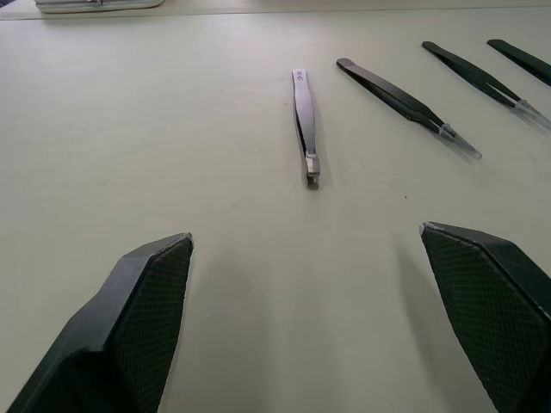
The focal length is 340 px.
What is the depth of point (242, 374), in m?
0.091
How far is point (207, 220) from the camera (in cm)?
12.9
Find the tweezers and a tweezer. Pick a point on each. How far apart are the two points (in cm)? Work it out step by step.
Tweezers: at (530, 64), depth ≈ 21.2 cm
Tweezer: at (405, 103), depth ≈ 17.7 cm
Gap in the image plane ≈ 10.1 cm
Depth gap = 21.2 − 17.7 = 3.5 cm
Straight-line distance = √(gap in the image plane² + depth gap²) = √(10.1² + 3.5²) = 10.7 cm
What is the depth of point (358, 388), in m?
0.089
